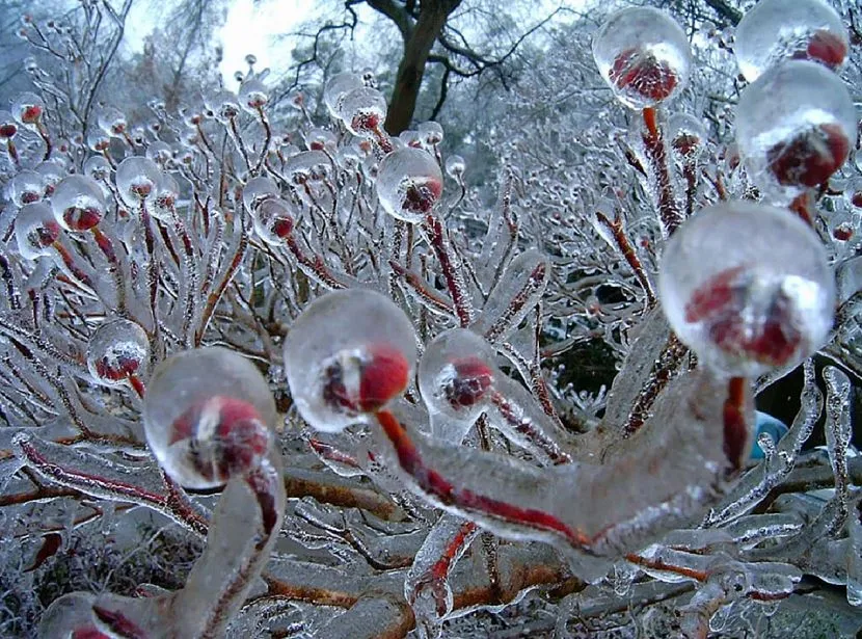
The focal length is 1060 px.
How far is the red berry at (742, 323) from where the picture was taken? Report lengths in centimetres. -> 9.2 cm.
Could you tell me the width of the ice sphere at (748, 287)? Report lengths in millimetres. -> 16 mm.
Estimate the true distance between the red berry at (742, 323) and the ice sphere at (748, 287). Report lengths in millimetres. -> 3 mm.
